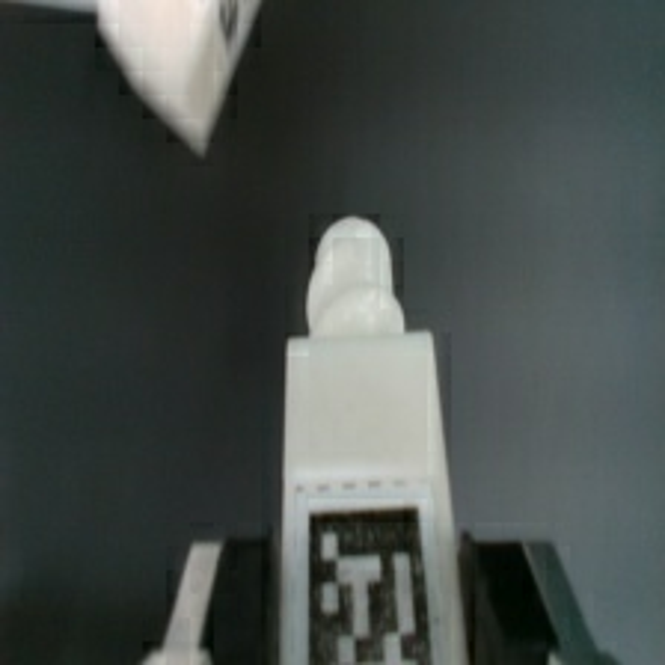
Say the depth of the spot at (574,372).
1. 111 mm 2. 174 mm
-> 2. 174 mm
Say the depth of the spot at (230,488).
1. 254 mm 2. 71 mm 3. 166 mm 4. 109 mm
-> 3. 166 mm
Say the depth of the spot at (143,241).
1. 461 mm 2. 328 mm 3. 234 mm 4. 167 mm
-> 4. 167 mm
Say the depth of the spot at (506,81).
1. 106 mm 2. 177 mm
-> 2. 177 mm
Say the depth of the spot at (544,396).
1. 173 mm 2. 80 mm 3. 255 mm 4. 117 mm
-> 1. 173 mm
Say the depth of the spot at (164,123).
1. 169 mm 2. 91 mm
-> 1. 169 mm
